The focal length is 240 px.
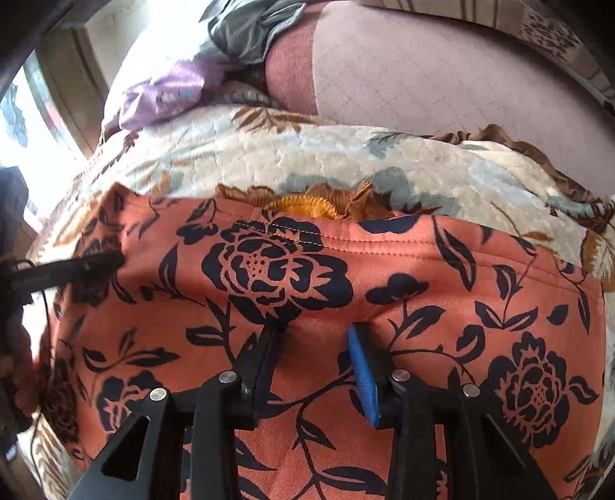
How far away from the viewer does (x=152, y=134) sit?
11.45 inches

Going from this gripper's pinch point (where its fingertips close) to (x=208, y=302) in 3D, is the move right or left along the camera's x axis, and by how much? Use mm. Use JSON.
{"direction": "left", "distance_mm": 57}

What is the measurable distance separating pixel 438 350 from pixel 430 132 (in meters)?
0.277

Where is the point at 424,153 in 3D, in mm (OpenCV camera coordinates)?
(124, -128, 208)

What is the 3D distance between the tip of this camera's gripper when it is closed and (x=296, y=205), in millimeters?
91

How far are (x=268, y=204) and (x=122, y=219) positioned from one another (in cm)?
13.7

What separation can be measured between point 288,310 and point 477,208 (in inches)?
7.23

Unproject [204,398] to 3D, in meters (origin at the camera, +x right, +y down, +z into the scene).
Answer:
(-0.033, 0.040, 0.062)

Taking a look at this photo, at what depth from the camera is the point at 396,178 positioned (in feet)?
0.626

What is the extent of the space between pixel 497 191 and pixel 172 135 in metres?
0.436

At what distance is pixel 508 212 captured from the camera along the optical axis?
0.158 meters

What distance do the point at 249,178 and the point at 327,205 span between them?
0.337 feet

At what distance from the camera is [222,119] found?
0.267 meters

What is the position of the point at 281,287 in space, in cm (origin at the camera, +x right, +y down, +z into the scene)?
(-1.3, 0.7, 11.0)

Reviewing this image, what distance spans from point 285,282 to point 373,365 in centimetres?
5.4

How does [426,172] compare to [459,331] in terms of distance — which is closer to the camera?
[459,331]

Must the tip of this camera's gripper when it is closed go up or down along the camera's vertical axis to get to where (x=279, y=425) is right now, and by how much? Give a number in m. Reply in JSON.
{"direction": "down", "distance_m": 0.031}

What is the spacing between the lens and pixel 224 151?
0.240 m

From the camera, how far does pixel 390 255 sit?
0.107 meters

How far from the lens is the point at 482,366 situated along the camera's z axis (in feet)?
0.283

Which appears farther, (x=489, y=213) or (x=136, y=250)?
(x=489, y=213)

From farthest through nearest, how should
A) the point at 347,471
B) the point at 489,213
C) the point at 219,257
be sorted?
the point at 489,213, the point at 219,257, the point at 347,471

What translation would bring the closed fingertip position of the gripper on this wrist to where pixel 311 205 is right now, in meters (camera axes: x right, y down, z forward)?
(0.000, -0.083, 0.030)

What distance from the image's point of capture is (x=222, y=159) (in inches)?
9.25

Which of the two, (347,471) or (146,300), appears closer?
(347,471)

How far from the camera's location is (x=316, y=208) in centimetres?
15.8

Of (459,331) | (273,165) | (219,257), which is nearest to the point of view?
(459,331)
